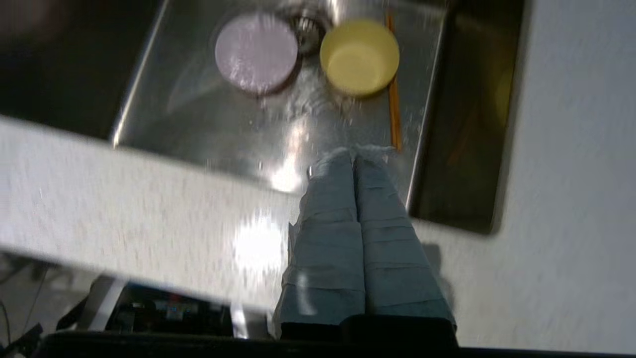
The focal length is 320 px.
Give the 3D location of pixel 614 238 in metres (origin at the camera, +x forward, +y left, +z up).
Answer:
(0.266, -0.247, -0.049)

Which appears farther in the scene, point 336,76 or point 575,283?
point 336,76

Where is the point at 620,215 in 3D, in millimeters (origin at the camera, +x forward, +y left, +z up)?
(270, -257, -30)

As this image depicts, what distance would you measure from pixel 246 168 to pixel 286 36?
209 millimetres

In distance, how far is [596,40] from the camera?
30.3 centimetres

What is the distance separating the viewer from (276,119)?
1.638 ft

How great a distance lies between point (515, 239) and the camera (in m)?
0.262

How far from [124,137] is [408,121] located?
445 mm

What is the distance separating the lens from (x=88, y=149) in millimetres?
254

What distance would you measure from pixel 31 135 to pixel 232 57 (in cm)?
28.8

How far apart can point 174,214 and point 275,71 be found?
30.6 centimetres

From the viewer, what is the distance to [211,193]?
253mm

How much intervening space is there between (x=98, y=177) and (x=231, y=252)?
12.1 centimetres

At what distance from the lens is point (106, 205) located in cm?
24.7

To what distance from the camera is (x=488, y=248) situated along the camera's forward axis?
0.259 m

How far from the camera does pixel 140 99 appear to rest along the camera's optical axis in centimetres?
50.6

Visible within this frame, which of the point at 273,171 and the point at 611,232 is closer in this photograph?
the point at 611,232

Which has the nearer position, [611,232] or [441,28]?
[611,232]

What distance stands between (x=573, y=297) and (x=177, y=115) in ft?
1.739

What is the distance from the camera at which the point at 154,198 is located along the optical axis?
9.83 inches

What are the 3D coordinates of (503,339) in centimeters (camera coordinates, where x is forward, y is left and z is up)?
(24.5, -14.2, -12.4)
